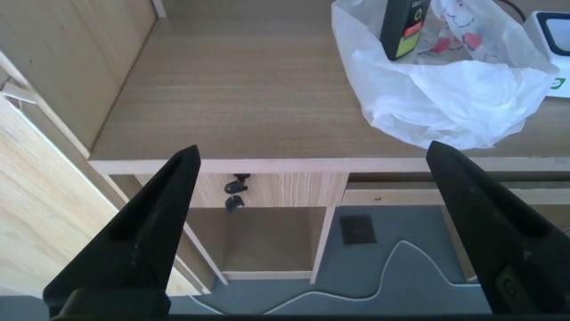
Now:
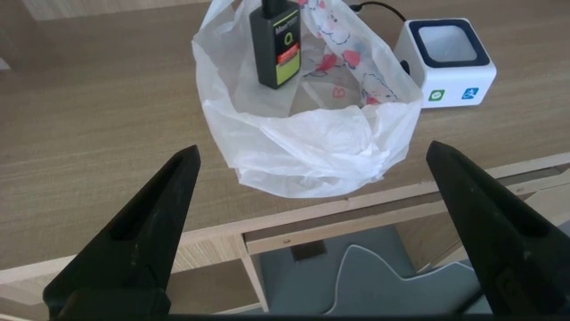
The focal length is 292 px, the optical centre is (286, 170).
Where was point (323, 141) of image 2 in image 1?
[470, 89]
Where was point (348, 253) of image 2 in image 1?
[397, 248]
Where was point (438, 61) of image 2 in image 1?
[563, 49]
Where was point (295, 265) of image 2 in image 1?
[343, 249]
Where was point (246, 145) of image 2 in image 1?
[390, 90]
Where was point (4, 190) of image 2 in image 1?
[171, 104]
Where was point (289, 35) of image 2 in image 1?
[420, 11]
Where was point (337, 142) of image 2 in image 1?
[482, 92]
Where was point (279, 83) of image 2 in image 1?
[397, 55]
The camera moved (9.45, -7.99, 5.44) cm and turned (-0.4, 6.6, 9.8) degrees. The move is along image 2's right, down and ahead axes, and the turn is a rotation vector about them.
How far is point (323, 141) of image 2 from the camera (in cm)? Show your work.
Match in image 1: (470, 89)
Lens distortion: small
Without the rotation = (470, 89) rotated by (0.4, -6.6, -9.8) degrees = (411, 66)
Parallax in x = 411 − 323 = 88 px
Pixels from centre = 411 − 286 = 125 px
Depth = (focal length × move right − pixels from centre × move ahead) ÷ parallax = (292 × 9.45 − 125 × 5.44) ÷ 88 = (2759.4 − 680) ÷ 88 = 2079.4 ÷ 88 = 23.6 cm
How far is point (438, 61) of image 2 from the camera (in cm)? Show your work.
Match in image 1: (563, 49)
Lens distortion: small
Without the rotation = (563, 49) rotated by (0.4, -6.6, -9.8) degrees = (484, 19)
Parallax in x = 484 − 438 = 46 px
Pixels from centre = 484 − 286 = 198 px
Depth = (focal length × move right − pixels from centre × move ahead) ÷ parallax = (292 × 9.45 − 198 × 5.44) ÷ 46 = (2759.4 − 1077.12) ÷ 46 = 1682.28 ÷ 46 = 36.6 cm
